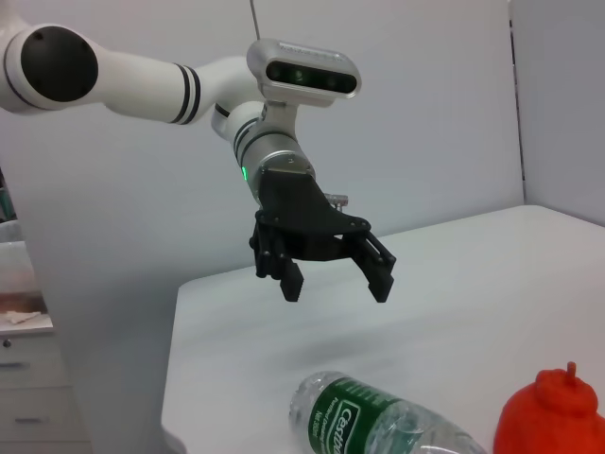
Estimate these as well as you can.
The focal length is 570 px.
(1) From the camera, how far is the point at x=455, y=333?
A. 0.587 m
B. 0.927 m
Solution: A
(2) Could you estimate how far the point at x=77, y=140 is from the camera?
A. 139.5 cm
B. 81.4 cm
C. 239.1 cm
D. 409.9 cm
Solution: B
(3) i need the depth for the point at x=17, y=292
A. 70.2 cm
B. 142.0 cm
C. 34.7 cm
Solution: B
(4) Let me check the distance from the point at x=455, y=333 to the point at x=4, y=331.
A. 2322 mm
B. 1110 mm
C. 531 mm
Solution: B
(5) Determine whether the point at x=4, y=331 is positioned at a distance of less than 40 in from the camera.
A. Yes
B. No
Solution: B
